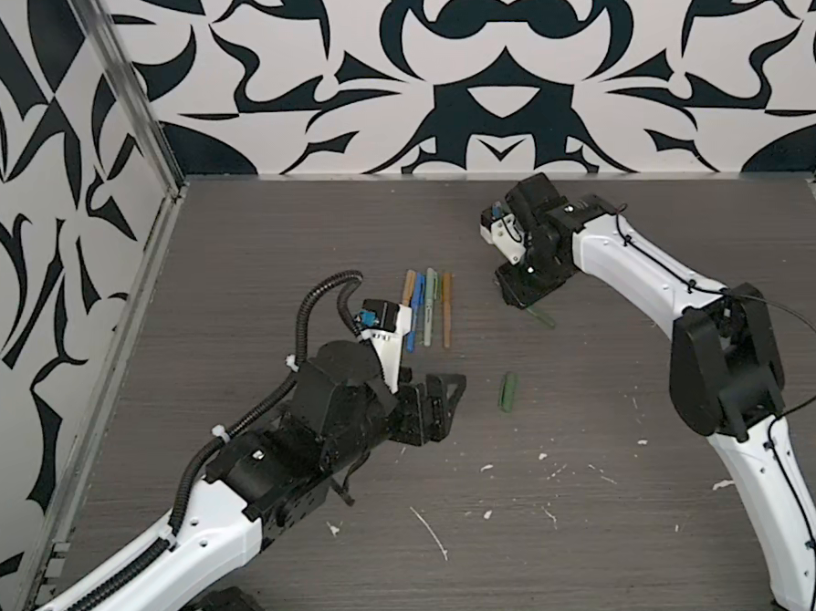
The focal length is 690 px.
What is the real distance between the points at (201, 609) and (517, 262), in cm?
55.2
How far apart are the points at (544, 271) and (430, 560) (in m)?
0.38
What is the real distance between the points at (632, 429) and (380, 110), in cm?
65.6
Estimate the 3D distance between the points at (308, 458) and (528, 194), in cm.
43.0
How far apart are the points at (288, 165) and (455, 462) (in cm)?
65.4
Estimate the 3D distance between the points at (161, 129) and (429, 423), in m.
0.81
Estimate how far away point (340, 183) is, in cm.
124.4
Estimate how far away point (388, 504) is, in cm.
87.2
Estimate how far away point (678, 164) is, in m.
1.29
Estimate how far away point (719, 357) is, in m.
0.64
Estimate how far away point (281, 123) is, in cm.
120.0
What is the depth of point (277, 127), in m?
1.21
